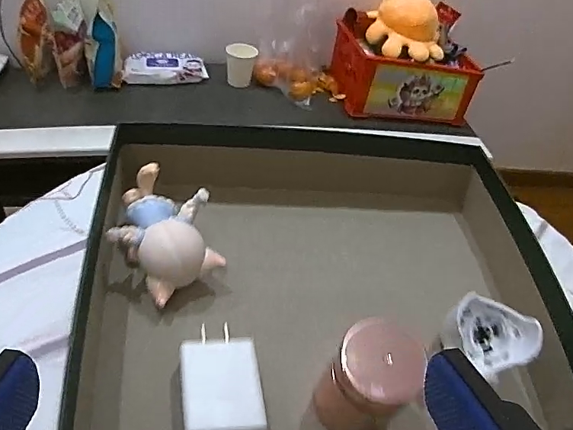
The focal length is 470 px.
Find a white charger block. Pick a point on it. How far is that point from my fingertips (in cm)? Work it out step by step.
Where the fingertips would meet: at (226, 340), depth ≈ 13.1 cm
White charger block: at (219, 371), depth ≈ 22.8 cm
Ahead = object depth - fingertip depth = 22.8 - 13.1 = 9.7 cm
Right of the fingertips ≈ -0.4 cm
Down from the fingertips ≈ 4.2 cm
Distance = √(ahead² + right² + down²) = √(9.7² + (-0.4)² + 4.2²) = 10.6 cm
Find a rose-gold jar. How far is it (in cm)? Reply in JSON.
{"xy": [376, 371], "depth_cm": 20.0}
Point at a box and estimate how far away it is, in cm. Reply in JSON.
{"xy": [376, 86], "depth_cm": 99.4}
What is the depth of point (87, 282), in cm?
23.1
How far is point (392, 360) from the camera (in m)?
0.20
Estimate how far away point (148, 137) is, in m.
0.32
